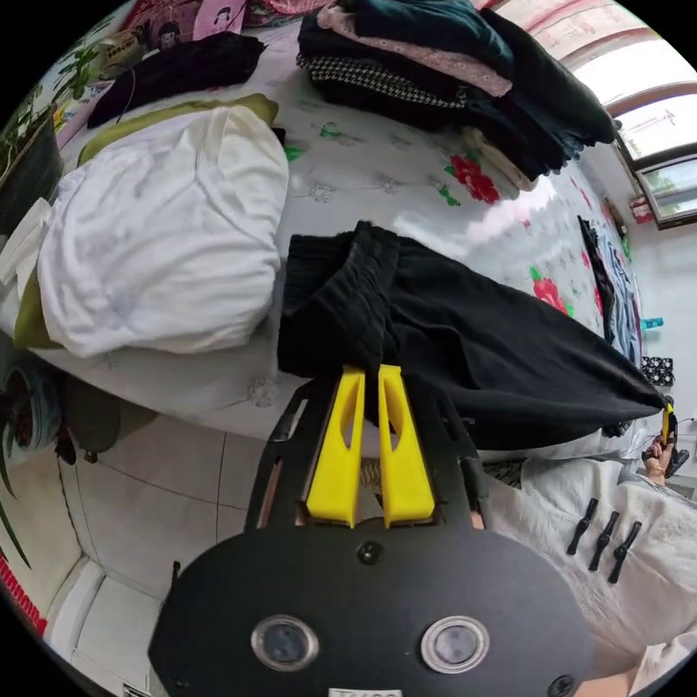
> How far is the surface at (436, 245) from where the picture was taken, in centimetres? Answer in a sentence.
The distance between the lens and the surface at (436, 245) is 43.5 centimetres.
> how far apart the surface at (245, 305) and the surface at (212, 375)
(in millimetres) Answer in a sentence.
The distance separating the surface at (245, 305) and the surface at (212, 375) is roughly 124 millimetres.
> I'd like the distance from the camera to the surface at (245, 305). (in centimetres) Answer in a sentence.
Looking through the camera, the surface at (245, 305) is about 23.4 centimetres away.
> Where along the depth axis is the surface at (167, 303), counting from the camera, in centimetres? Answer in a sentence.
Looking through the camera, the surface at (167, 303) is about 18.2 centimetres away.
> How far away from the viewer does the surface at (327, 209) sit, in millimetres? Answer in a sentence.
In this image, the depth of the surface at (327, 209) is roughly 374 millimetres.
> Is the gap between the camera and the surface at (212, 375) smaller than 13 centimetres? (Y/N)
N
